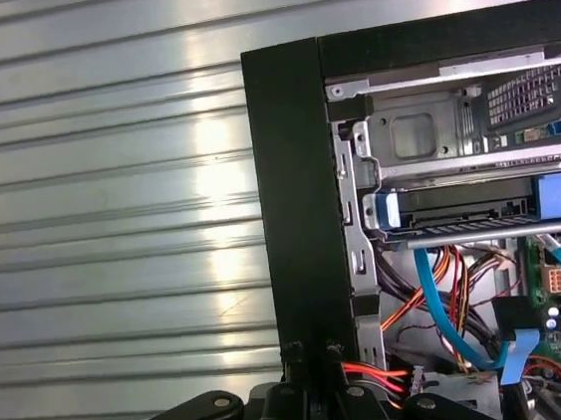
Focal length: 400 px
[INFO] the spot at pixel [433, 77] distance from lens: 17.9 cm
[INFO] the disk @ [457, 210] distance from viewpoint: 19.5 cm
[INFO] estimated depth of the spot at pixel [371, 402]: 10.7 cm
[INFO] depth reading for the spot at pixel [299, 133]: 18.2 cm
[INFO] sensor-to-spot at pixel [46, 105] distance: 37.7 cm
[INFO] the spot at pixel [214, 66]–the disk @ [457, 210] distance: 25.7 cm
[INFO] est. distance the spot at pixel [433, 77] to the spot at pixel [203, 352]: 31.7 cm
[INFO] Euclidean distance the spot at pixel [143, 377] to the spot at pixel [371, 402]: 34.3 cm
